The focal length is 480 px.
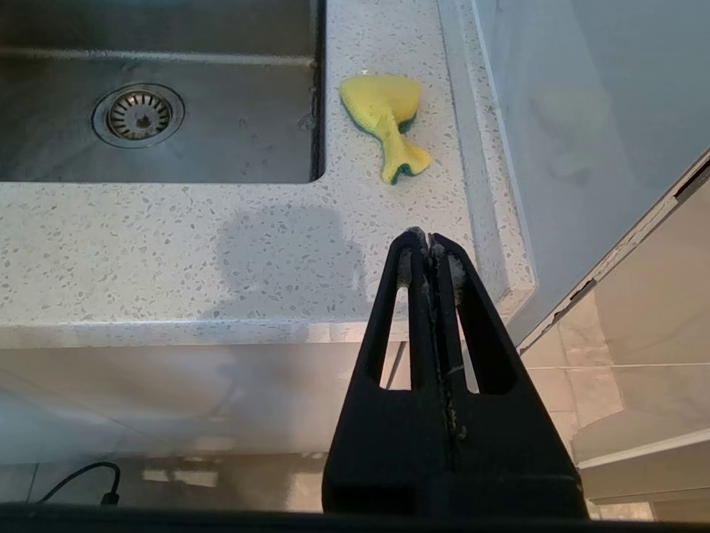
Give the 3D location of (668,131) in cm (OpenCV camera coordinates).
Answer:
(11.1, -4.8, 16.0)

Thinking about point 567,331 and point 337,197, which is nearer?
point 567,331

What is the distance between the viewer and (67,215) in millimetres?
313

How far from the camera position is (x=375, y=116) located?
0.343 meters

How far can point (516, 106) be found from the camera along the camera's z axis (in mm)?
290

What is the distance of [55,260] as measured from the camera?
11.80 inches

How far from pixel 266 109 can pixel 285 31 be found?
0.115 meters

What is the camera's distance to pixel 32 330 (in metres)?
0.288

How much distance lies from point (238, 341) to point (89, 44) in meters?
0.572

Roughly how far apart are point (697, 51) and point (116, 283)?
0.305m

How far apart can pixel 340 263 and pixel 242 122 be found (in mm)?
403

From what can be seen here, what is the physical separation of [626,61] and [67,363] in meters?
0.402

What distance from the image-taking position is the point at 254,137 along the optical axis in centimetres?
62.3

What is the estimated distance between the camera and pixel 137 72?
0.669 metres

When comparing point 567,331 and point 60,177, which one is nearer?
point 567,331

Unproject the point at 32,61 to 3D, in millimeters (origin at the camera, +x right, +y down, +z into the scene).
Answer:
(-437, -279, 671)

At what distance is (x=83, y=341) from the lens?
0.983 feet

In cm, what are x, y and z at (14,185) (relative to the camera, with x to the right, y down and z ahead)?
(-22.1, -5.3, 32.2)

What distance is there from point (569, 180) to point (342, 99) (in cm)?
19.9

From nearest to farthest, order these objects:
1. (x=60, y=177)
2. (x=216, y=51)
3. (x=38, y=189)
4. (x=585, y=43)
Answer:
(x=585, y=43)
(x=38, y=189)
(x=60, y=177)
(x=216, y=51)

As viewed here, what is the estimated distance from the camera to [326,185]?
0.334 metres

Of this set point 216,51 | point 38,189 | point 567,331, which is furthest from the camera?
point 216,51

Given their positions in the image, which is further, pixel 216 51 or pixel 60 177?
pixel 216 51
